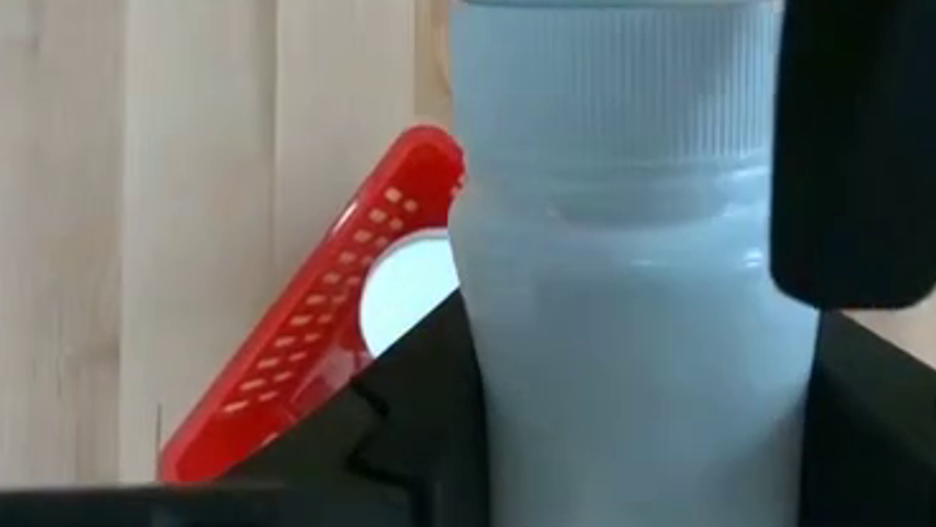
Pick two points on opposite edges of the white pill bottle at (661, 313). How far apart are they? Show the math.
True span ≈ 3.1 cm
Endpoints: (469, 313), (815, 313)
Span in the image = 815 − 469 = 346 px
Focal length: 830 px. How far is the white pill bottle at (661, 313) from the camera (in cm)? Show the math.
Distance from the camera = focal length × true span ÷ span in the image = 830 × 3.1 ÷ 346 = 7.4 cm
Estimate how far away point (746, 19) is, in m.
0.066
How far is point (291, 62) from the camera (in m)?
0.266
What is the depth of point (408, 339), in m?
0.086
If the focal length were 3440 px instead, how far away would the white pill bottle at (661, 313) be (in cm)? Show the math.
Distance from the camera = focal length × true span ÷ span in the image = 3440 × 3.1 ÷ 346 = 30.8 cm
